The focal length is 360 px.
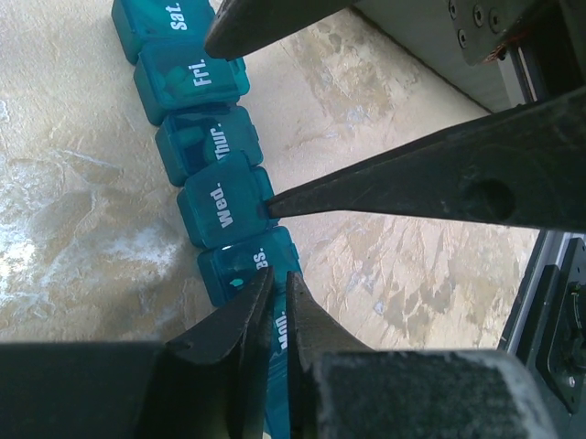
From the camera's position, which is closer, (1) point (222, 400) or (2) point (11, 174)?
(1) point (222, 400)

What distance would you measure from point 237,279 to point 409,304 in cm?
14.3

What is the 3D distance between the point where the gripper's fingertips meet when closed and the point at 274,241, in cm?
1.7

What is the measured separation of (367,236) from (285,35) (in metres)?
0.14

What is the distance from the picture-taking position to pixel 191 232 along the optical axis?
153mm

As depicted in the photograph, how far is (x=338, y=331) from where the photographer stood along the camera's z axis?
86 millimetres

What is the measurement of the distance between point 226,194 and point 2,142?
0.08 m

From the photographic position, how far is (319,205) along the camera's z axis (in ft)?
0.32

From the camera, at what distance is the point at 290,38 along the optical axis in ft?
0.72

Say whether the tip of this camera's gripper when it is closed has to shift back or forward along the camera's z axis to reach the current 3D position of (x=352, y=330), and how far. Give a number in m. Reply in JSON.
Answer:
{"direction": "forward", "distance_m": 0.060}

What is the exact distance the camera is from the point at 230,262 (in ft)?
0.48

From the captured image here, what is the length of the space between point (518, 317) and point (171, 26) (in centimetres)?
36.0

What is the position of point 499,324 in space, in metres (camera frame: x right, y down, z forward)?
(0.174, 0.088, 0.307)

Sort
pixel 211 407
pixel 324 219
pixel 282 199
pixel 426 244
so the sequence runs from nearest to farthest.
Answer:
pixel 211 407, pixel 282 199, pixel 324 219, pixel 426 244

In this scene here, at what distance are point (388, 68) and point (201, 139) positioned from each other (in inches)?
7.44

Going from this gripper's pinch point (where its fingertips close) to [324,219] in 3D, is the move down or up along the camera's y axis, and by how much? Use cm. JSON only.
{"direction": "up", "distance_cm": 2.6}

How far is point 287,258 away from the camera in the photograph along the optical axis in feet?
0.52

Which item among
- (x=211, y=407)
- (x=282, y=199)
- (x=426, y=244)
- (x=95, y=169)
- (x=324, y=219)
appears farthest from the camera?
(x=426, y=244)

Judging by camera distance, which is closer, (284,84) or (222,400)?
(222,400)

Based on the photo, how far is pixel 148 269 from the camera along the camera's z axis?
0.486 feet

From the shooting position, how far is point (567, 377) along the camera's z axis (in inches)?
13.21

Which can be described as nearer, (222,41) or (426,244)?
(222,41)

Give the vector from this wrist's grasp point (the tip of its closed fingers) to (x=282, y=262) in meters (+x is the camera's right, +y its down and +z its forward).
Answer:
(0.001, -0.007, 0.007)

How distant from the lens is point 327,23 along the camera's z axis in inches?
9.58

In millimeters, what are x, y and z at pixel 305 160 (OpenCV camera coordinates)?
(4, -36, 209)

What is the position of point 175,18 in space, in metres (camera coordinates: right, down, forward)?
(-0.052, -0.086, 0.150)

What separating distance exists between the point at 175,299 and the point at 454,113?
0.959ft
